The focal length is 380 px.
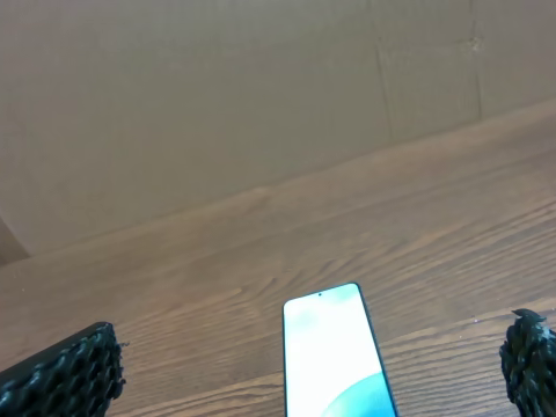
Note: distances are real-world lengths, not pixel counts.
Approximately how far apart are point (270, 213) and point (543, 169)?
1.141 ft

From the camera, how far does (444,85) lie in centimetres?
57.2

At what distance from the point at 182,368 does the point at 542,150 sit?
1.599 feet

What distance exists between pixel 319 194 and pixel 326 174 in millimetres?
60

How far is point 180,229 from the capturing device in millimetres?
594

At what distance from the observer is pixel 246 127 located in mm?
601

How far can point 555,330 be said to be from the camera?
0.251 m

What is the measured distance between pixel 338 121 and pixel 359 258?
281 mm

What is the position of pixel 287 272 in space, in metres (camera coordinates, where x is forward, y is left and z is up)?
(0.411, -0.011, -0.070)

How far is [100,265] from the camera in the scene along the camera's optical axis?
57.6cm

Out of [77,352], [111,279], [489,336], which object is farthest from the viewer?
[111,279]

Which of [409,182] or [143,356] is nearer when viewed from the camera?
[143,356]

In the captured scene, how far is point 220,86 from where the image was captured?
1.883ft

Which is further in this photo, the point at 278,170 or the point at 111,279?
the point at 278,170

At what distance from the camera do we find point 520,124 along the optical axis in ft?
1.745

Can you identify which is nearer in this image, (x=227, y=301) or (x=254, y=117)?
(x=227, y=301)

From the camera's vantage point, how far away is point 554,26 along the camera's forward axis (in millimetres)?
535

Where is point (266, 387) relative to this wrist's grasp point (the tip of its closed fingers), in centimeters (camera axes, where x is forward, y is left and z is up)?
(19.8, 1.3, -10.6)

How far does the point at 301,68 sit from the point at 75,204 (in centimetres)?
43.9

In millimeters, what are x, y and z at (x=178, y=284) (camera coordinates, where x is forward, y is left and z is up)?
(464, 119, -92)

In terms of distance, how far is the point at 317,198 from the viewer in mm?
535

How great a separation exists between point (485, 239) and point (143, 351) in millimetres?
354

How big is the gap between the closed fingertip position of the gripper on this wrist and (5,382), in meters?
0.059

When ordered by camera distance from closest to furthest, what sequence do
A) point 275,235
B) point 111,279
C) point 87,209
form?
point 275,235 < point 111,279 < point 87,209

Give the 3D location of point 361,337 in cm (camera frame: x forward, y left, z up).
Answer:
(29.7, -6.7, -10.3)

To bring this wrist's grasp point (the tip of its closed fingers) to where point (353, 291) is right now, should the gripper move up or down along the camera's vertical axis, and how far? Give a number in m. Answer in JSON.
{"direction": "down", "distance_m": 0.042}

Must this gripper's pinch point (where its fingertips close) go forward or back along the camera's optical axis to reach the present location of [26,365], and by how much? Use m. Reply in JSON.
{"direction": "back", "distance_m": 0.028}
